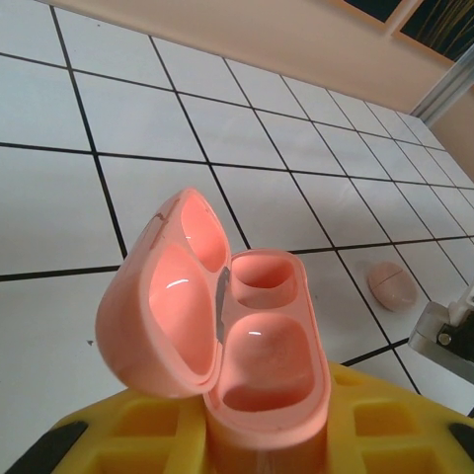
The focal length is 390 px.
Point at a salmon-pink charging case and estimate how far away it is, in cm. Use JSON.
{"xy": [263, 380], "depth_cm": 7.2}
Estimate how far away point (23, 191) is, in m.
0.239
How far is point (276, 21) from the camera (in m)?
0.535
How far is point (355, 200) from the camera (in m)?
0.451
